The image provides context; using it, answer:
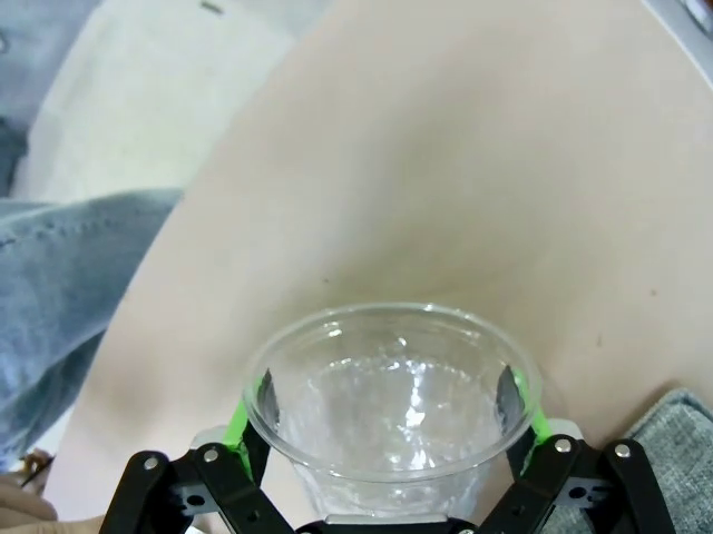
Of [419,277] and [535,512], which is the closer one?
[535,512]

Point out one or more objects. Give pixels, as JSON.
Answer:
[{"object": "clear plastic cup", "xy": [392, 402]}]

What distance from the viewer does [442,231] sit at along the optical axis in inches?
5.94

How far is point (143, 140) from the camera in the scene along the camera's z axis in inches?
43.63

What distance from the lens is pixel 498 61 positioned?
0.132m

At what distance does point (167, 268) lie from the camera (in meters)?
0.169

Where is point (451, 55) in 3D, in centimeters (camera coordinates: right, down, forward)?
(3.6, -8.2, 13.4)

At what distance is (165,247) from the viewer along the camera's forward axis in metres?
0.166

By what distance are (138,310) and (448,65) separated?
6.76 inches

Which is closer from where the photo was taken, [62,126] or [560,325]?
[560,325]

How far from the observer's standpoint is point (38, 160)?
118.6 centimetres

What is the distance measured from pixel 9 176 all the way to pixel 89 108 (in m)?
0.535

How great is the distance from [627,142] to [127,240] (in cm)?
50.2

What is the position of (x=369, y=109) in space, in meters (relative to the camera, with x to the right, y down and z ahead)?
(0.006, -0.062, 0.143)

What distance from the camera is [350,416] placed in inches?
5.98

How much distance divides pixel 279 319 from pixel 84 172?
1.394m

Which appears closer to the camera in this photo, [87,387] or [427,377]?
[427,377]

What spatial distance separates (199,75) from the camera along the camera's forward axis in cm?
103.5
